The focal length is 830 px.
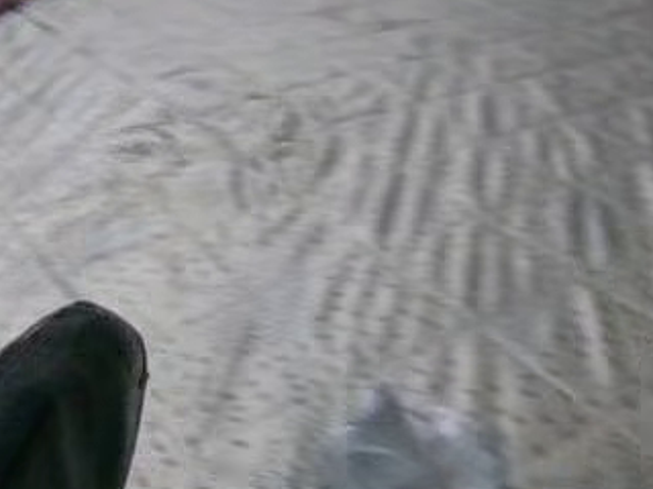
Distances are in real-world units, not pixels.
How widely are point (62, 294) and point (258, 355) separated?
14.4cm

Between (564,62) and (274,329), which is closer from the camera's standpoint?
(274,329)

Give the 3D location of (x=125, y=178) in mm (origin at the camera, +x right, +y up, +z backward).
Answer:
(-159, 51, -668)

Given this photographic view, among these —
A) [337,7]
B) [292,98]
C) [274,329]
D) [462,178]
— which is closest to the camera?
[274,329]

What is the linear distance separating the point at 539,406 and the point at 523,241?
6.67 inches

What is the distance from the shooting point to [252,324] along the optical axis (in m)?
0.50

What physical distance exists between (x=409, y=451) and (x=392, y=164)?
372 mm

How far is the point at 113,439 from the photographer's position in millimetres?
90

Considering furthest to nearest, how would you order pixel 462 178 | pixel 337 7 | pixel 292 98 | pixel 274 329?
pixel 337 7, pixel 292 98, pixel 462 178, pixel 274 329

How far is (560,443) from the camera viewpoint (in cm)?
41.6

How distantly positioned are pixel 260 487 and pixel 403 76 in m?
0.54

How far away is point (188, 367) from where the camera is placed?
1.537ft

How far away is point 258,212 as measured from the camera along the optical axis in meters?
0.62

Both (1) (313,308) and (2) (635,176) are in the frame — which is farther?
(2) (635,176)

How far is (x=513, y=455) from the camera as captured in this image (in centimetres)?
40.9

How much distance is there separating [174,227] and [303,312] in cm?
14.1

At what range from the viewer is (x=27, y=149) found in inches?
28.04

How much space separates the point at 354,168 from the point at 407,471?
37.0cm

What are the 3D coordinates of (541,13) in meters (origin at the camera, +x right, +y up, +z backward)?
(0.257, 0.274, -1.015)

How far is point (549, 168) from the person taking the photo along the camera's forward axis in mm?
677

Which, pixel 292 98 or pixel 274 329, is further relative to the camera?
pixel 292 98

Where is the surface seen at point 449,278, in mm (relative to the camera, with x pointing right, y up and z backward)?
(80, -23, -542)

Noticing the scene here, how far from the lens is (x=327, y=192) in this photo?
0.64 meters
